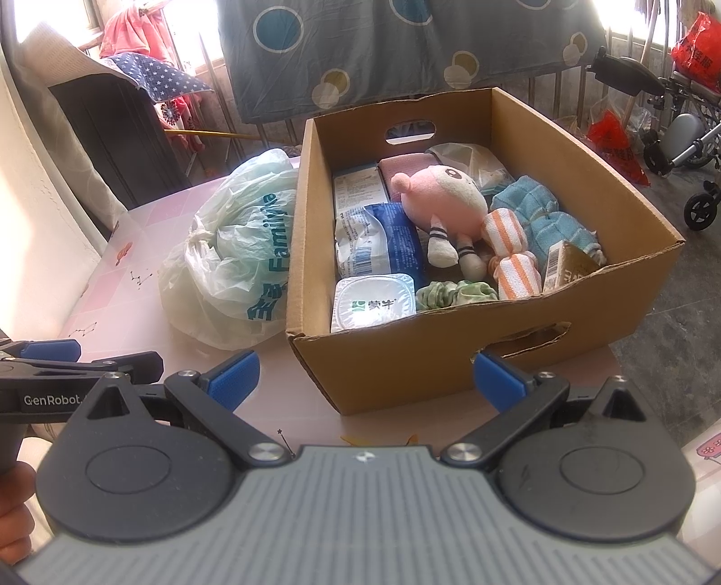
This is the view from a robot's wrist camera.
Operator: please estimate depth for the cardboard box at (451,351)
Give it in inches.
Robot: 8.0 inches.
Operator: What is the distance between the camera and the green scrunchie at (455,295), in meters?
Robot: 0.281 meters.
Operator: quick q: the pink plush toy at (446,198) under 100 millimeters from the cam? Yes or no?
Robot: No.
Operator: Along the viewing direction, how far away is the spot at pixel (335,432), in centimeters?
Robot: 25.0 centimeters.
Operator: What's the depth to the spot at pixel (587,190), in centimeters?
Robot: 27.5 centimeters.
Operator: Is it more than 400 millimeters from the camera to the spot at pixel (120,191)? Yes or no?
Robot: Yes.
